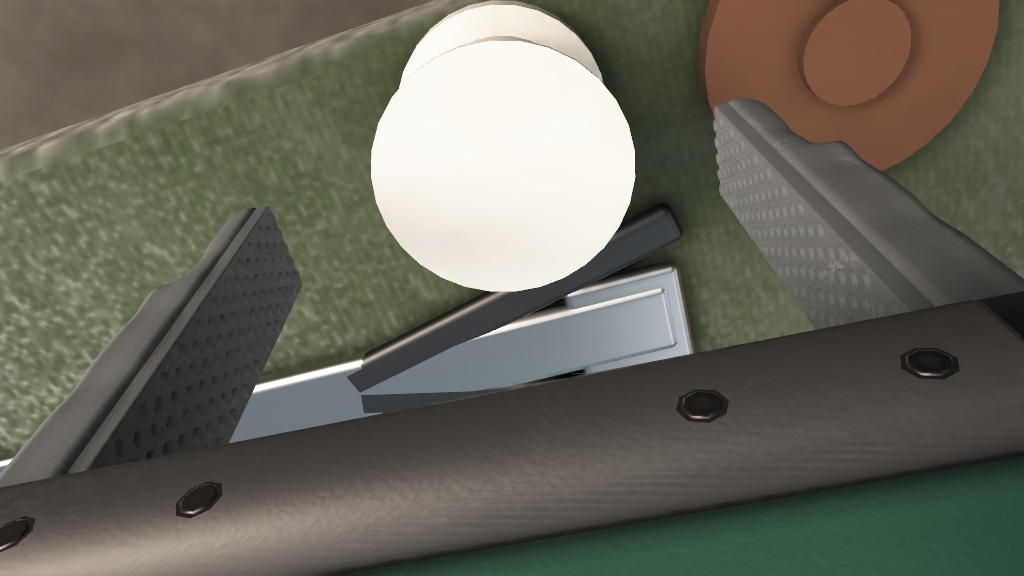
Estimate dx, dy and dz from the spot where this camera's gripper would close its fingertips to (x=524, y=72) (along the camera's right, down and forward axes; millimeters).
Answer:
(7, -36, 12)

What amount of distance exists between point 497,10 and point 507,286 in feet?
0.31

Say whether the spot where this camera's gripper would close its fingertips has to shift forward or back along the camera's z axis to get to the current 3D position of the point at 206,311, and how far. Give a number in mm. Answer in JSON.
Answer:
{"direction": "back", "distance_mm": 42}

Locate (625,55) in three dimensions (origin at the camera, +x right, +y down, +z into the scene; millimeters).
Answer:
(41, -84, 265)

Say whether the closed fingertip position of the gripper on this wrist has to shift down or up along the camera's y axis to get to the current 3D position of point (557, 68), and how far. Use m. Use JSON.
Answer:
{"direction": "up", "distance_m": 0.037}

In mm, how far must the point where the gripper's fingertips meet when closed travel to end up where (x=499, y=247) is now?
38

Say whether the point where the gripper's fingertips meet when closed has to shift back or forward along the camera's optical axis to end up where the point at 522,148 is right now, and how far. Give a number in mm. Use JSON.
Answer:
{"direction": "forward", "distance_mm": 22}

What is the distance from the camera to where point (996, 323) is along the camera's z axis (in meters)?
0.07

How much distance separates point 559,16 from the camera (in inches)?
10.14

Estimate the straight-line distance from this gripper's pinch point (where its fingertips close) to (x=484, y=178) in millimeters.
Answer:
28

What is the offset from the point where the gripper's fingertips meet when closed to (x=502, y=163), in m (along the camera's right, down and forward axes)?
(0.001, -0.013, 0.024)

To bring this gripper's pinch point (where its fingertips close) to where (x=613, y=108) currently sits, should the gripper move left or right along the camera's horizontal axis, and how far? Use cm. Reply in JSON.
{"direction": "right", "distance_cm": 3.2}

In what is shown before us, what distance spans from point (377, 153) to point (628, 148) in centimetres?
7.1

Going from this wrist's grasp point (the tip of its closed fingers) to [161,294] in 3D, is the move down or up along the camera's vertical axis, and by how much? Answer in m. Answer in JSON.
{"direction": "down", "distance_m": 0.023}

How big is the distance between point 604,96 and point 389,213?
7.0 cm

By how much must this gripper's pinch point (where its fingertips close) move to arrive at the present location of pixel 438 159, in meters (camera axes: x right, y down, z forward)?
(-0.017, -0.014, 0.023)

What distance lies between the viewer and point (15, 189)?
28.6 cm

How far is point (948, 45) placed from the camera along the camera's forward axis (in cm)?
25.3

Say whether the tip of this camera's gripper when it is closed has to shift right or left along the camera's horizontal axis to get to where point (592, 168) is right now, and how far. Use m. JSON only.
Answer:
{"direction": "right", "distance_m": 0.027}

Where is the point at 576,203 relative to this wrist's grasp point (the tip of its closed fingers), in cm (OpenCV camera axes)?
(2.3, -0.3, 3.0)
